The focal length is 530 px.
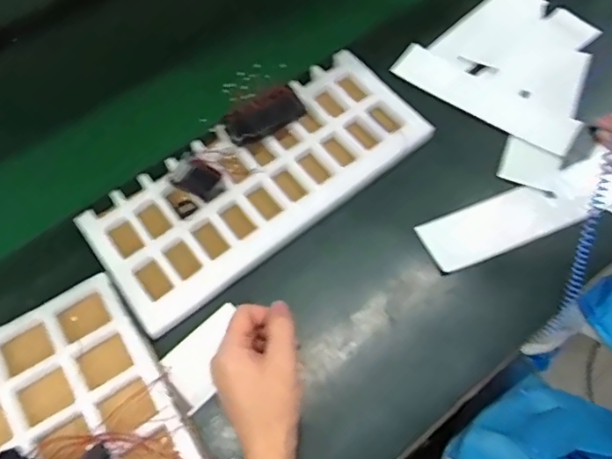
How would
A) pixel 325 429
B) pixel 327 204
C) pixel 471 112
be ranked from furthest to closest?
1. pixel 471 112
2. pixel 327 204
3. pixel 325 429

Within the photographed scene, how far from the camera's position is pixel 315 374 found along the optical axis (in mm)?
500

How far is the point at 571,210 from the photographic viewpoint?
22.14 inches

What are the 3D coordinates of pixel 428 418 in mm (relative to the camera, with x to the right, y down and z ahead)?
(108, 167, 494)

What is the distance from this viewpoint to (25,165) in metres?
0.689

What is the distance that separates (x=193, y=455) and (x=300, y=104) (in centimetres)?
36.8

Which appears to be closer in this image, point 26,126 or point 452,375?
point 452,375

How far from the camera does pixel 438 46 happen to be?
0.664 metres

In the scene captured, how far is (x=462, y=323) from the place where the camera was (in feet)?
1.767

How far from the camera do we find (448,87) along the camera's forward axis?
2.155ft

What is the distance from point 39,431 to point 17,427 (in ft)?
0.065

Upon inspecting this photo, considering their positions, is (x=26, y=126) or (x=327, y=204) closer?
(x=327, y=204)

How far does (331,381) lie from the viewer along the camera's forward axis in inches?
19.67

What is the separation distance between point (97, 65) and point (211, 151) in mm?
274

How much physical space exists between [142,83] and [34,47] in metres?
0.149

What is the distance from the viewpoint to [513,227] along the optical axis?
1.854 feet

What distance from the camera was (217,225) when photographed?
54.8cm

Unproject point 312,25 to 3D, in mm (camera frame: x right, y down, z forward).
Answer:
(9, -286, 730)

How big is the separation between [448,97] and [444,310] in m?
0.268

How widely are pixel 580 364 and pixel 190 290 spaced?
1.010 meters

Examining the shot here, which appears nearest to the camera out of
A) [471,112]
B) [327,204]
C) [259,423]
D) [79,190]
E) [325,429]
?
[259,423]

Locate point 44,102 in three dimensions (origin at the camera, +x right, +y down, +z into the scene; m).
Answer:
(-0.359, -0.175, 0.689)

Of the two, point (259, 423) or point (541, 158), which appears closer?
point (259, 423)
